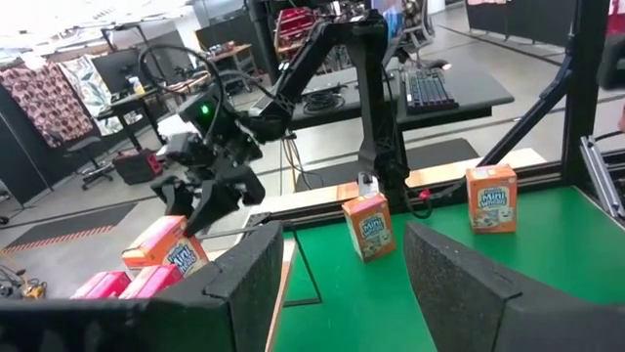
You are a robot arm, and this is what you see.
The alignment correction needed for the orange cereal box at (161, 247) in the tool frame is 190mm left and 145mm down.
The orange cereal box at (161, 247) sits 367mm from the camera.
